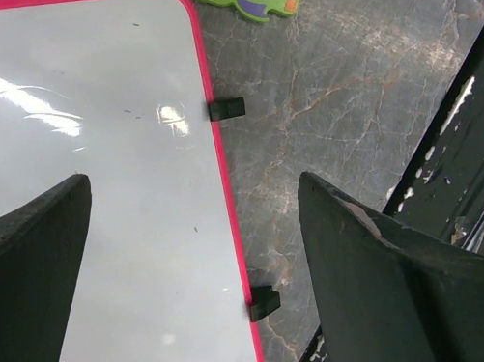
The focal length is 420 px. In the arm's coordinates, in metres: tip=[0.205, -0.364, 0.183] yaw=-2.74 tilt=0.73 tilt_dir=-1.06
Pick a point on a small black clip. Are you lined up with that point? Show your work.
Small black clip: at (226, 108)
Spot straight below the gripper: (214, 126)
Gap right in the picture ≈ 0.007 m
Gap up in the picture ≈ 0.012 m
Picture right, in the arm's axes = (cos(yaw), sin(yaw)) = (cos(-2.74), sin(-2.74)) = (-0.920, -0.391)
Picture up, in the arm's axes = (-sin(yaw), cos(yaw)) = (0.391, -0.920)
Move = gap right × picture right + gap up × picture up = 0.007 × (-0.920, -0.391) + 0.012 × (0.391, -0.920) = (-0.002, -0.014) m
Goal = tip + move = (0.205, -0.364) + (-0.002, -0.014) = (0.203, -0.378) m
Distance to move = √((-0.002)² + (-0.014)²) = 0.014 m
Lined up (within 0.02 m)? 0.014 < 0.02, so yes
